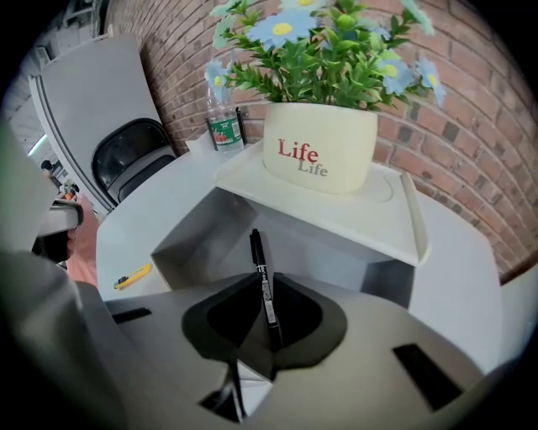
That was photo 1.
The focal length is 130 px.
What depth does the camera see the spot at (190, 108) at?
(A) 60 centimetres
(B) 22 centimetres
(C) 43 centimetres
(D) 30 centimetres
C

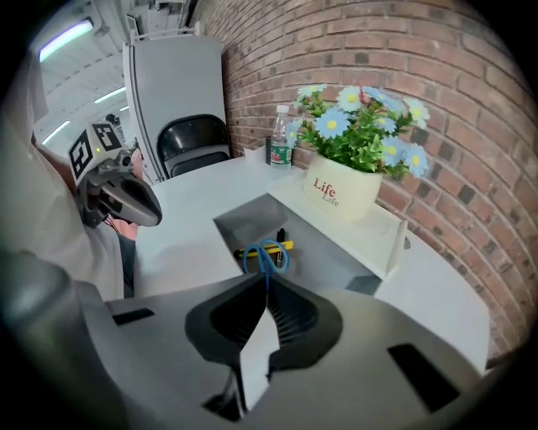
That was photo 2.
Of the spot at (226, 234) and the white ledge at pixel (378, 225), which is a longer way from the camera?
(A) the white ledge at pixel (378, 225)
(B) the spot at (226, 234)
B

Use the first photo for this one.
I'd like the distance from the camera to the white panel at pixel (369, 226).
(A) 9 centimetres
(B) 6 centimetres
A

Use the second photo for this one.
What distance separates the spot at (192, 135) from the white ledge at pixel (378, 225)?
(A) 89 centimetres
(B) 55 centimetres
A

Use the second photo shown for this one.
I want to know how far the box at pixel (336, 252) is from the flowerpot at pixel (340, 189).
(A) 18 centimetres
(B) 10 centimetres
B

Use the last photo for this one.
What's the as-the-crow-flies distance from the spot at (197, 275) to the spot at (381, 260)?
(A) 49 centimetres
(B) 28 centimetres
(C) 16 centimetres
B

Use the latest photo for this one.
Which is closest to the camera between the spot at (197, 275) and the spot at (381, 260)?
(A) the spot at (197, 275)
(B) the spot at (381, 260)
B

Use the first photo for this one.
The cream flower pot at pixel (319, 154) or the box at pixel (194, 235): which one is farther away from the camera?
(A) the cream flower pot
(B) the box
B

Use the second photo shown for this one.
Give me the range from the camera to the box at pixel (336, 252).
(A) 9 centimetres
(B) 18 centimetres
B

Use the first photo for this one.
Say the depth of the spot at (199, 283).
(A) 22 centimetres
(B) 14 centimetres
B

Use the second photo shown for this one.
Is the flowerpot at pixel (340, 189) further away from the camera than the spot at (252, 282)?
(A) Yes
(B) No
A

